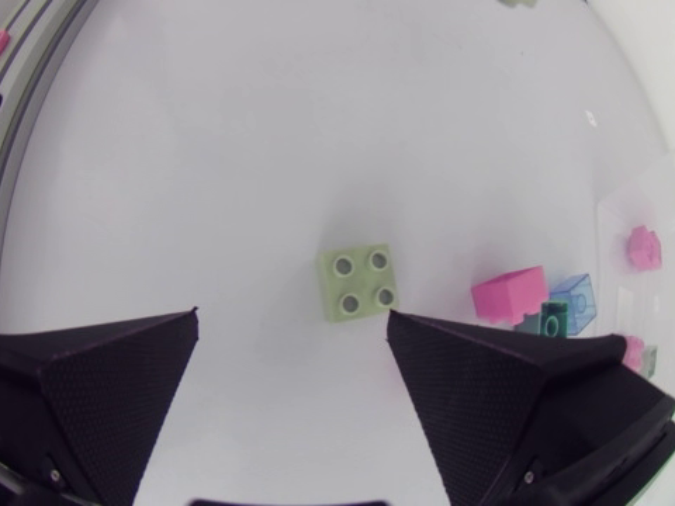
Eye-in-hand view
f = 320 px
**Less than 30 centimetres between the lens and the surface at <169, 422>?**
yes

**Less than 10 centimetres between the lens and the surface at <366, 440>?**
no

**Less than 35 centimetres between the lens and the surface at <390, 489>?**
yes

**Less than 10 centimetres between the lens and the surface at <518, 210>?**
no

